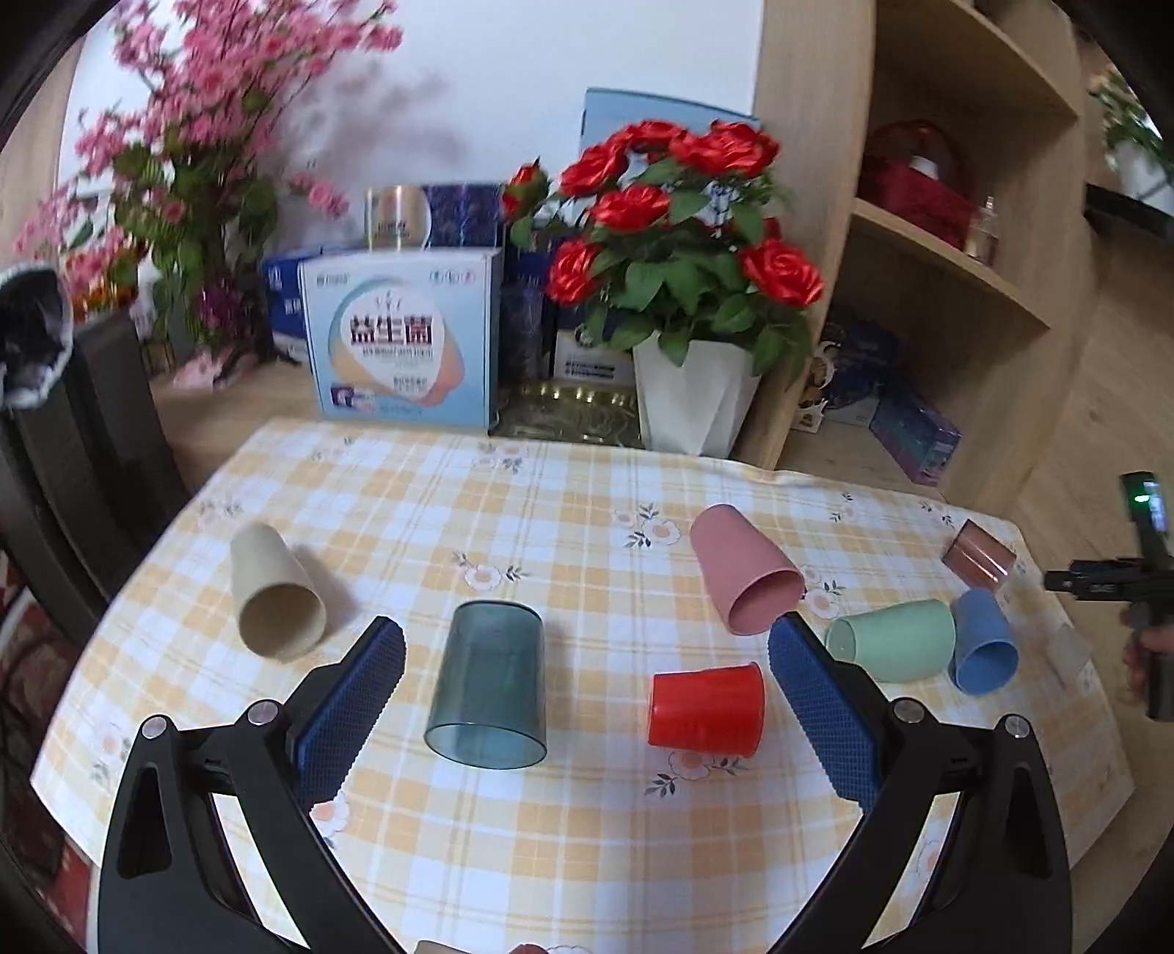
Question: How wide should I open the fingers to get around the rose pot located at (695, 409) (cm)? Digits only.
Answer: 13.3

Question: Can you tell me whether the rose pot located at (695, 409) or the teal cup located at (907, 641) is closer to the camera?
Answer: teal cup

Question: How much distance lies between the teal cup located at (907, 641) and the rose pot located at (695, 409), point to point (cm)? Digits only.
Answer: 32.7

